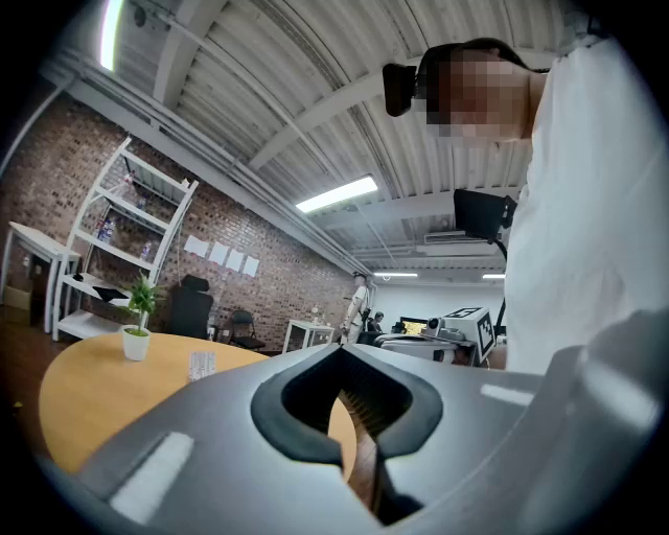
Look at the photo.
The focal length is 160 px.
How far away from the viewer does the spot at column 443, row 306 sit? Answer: Depth: 4.14 metres.
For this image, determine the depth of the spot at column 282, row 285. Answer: That's 3.03 metres.
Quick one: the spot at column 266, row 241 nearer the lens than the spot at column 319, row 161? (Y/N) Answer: N
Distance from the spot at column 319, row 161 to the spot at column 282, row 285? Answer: The distance is about 2.31 metres.
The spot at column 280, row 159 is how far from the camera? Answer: Approximately 2.05 metres.
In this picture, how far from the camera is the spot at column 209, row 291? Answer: 1.91 metres.
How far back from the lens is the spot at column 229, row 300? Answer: It's roughly 2.15 metres from the lens.
